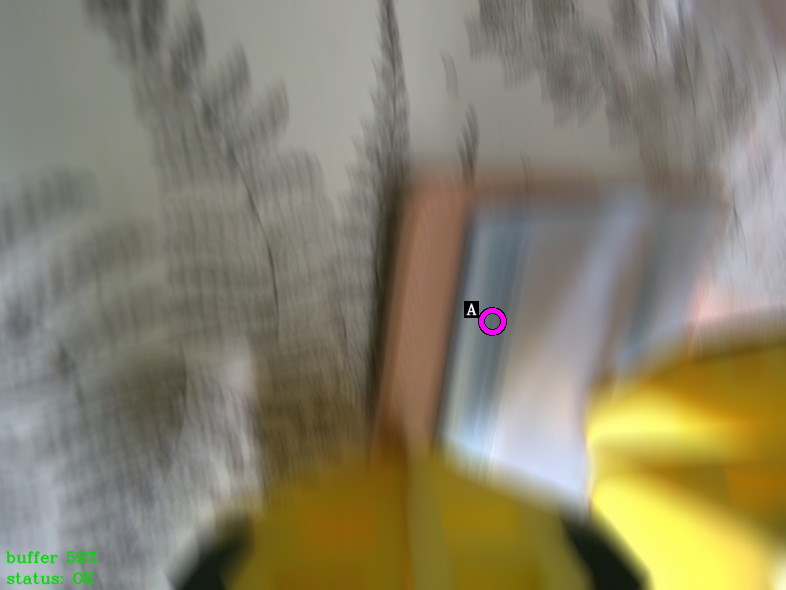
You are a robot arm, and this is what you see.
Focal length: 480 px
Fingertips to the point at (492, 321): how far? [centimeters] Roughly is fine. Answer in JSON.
{"value_cm": 3}
